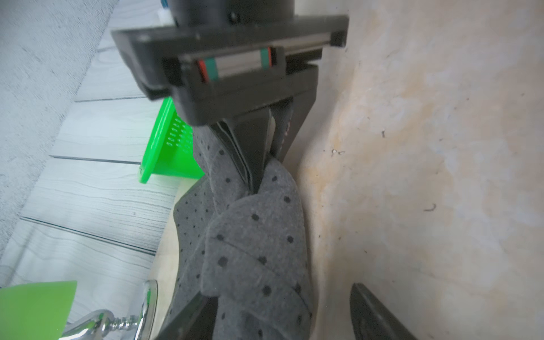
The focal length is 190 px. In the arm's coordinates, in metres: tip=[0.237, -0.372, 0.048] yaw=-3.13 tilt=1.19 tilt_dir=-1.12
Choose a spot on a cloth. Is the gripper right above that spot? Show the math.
Cloth: at (240, 231)
Where the gripper would land: (276, 284)
Gap right in the image ≈ -0.009 m
Gap up in the image ≈ 0.023 m
Image right, in the arm's axes = (cos(yaw), sin(yaw)) = (cos(-3.13), sin(-3.13)) = (-1.000, -0.012)
Image up, in the arm's axes = (-sin(yaw), cos(yaw)) = (0.012, -1.000)
Move = gap right × image right + gap up × image up = -0.009 × (-1.000, -0.012) + 0.023 × (0.012, -1.000) = (0.009, -0.023) m
Target = tip + move = (0.237, -0.372) + (0.009, -0.023) = (0.246, -0.395) m
Length of the move = √(0.009² + (-0.023)²) = 0.025 m
Lined up (within 0.02 m)? 0.025 ≥ 0.02, so no
